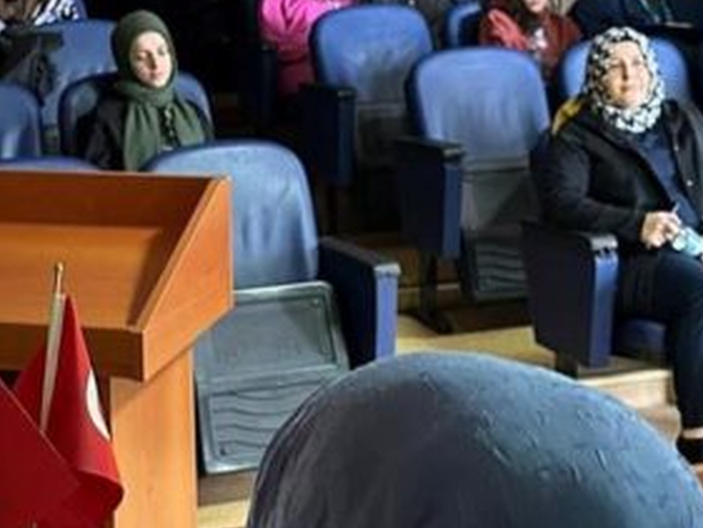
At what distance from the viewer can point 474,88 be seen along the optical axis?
5492 mm

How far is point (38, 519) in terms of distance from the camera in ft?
5.72

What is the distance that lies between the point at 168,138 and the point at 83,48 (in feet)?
3.81

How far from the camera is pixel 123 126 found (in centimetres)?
493

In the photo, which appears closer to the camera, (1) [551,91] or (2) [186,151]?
(2) [186,151]

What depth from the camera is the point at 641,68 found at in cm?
470

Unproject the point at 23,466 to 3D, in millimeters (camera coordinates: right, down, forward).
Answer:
(-307, 190, 1710)

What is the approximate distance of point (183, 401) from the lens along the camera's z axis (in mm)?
2794

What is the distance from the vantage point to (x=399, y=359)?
1.04m

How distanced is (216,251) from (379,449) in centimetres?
184

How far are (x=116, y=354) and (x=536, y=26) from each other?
13.5ft

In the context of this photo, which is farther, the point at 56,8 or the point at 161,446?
the point at 56,8

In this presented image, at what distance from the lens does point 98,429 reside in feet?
6.14

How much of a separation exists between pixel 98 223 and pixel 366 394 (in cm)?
186

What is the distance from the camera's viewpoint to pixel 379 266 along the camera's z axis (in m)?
4.31

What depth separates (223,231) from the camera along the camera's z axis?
2.81 m

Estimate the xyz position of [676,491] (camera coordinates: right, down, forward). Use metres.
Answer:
(0.16, 0.12, 0.94)

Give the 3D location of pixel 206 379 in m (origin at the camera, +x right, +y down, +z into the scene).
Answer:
(-0.33, 0.26, 4.20)

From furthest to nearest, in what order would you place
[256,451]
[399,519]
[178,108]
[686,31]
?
[686,31] → [178,108] → [256,451] → [399,519]

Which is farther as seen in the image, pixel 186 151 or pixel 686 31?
pixel 686 31

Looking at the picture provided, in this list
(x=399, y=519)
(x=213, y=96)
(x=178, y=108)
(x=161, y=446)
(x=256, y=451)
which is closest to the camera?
(x=399, y=519)

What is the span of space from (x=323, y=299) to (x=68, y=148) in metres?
1.10

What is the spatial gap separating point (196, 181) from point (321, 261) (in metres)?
1.75
